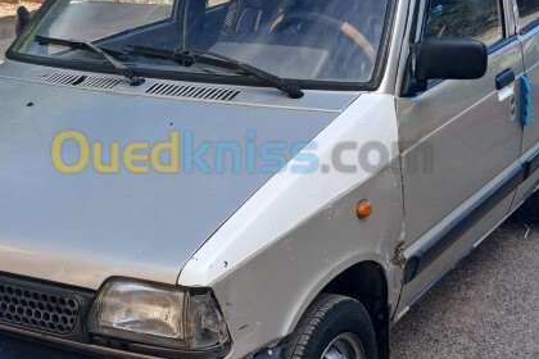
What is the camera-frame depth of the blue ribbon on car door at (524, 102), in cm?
432.0
